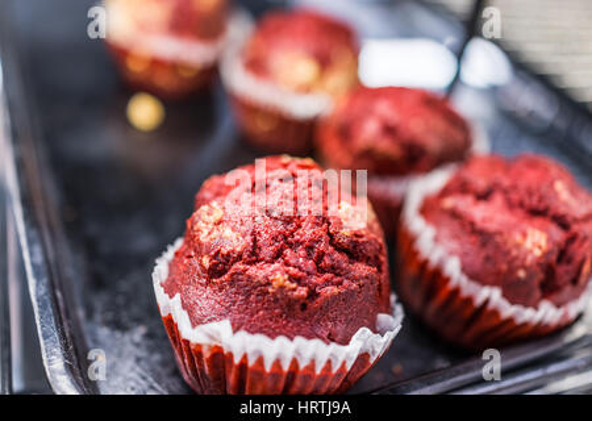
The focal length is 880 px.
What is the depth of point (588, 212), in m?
0.31
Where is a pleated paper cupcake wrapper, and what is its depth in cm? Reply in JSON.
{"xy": [263, 353], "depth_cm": 24.8}
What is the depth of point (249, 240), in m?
0.26
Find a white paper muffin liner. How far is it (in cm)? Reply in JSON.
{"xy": [276, 344], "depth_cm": 24.5}
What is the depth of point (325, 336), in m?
0.25
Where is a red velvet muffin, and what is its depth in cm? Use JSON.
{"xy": [276, 283], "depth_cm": 24.9}
